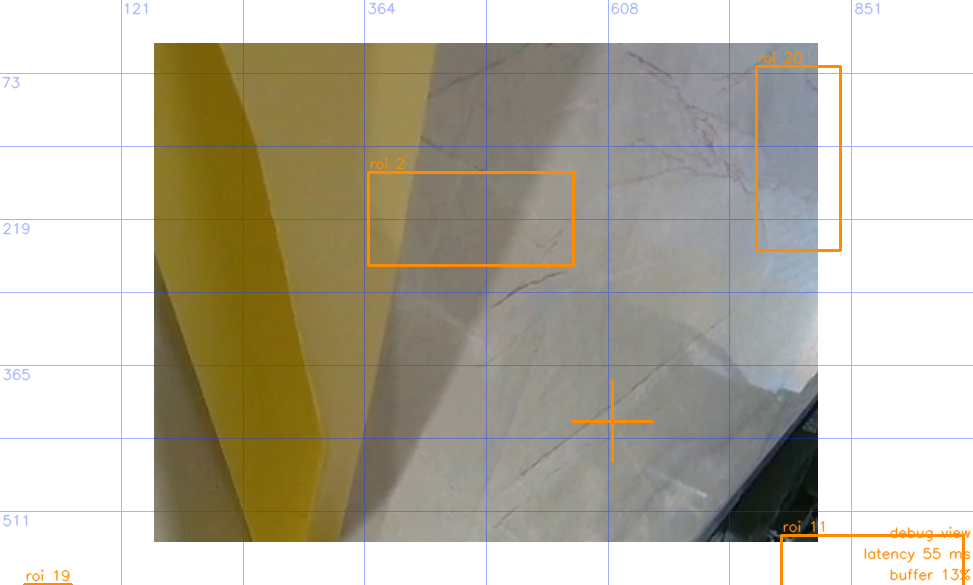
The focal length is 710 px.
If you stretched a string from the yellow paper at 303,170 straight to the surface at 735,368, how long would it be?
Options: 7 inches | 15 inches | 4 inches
7 inches
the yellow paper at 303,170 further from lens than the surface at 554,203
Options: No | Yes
No
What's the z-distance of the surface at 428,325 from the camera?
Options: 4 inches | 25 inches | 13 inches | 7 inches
4 inches
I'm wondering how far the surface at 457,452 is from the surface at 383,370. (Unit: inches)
1 inch.
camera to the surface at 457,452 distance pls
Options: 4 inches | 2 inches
4 inches
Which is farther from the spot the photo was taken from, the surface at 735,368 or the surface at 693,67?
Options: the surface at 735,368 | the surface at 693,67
the surface at 735,368
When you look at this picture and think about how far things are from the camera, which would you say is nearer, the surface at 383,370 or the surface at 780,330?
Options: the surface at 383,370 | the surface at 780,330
the surface at 383,370
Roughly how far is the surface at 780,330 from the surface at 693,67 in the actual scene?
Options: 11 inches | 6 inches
6 inches
